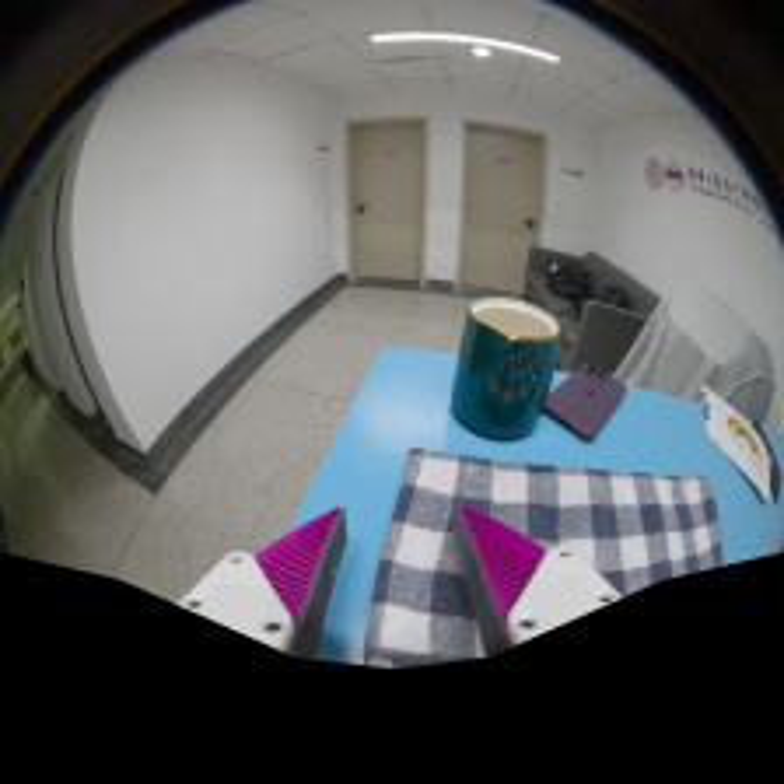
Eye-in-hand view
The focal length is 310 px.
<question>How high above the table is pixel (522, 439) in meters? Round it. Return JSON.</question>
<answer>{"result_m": 0.00}</answer>
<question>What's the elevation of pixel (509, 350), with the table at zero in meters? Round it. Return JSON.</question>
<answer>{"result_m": 0.10}</answer>
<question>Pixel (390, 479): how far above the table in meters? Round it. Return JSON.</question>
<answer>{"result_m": 0.00}</answer>
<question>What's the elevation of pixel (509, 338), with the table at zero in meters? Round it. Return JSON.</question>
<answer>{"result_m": 0.11}</answer>
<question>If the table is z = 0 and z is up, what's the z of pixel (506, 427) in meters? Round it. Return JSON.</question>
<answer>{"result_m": 0.02}</answer>
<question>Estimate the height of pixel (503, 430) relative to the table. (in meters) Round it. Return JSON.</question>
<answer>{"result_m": 0.02}</answer>
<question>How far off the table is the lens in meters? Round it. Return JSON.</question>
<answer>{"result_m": 0.22}</answer>
